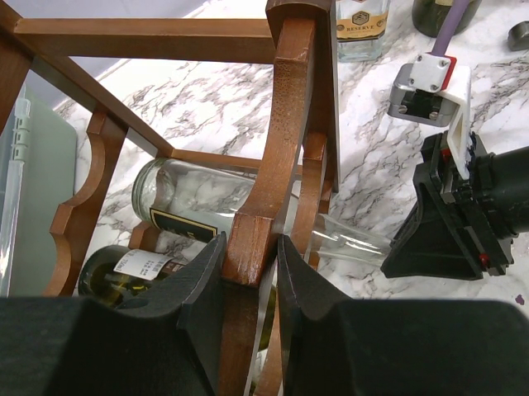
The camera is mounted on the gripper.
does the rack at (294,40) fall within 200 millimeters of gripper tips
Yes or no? Yes
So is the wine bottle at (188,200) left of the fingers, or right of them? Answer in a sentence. Pretty sure it's left.
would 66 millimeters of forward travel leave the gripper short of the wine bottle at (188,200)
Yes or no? Yes
